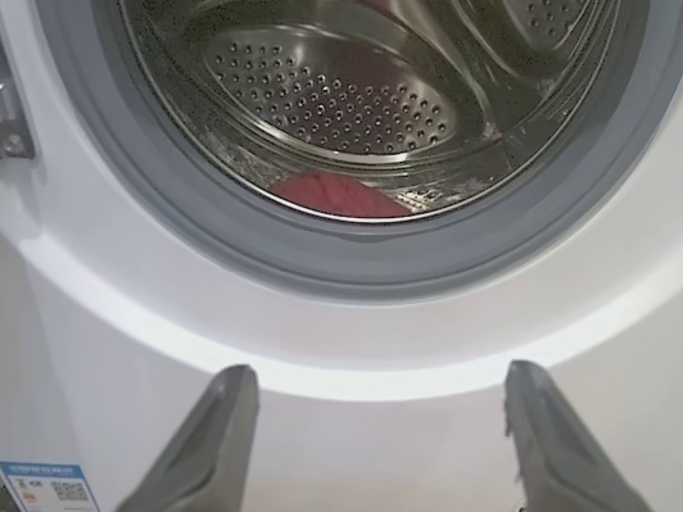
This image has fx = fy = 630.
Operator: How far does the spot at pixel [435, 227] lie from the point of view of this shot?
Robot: 42.4 centimeters
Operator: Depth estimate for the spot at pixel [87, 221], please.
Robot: 41.0 centimeters
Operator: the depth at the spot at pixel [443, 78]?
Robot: 71.4 centimeters
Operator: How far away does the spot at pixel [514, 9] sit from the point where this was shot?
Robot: 66.5 centimeters
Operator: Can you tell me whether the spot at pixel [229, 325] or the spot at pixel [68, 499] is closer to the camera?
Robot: The spot at pixel [229, 325]
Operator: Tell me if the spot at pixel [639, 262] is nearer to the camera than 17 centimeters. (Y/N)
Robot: N
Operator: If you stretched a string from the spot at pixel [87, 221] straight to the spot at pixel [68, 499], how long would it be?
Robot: 28.5 centimeters
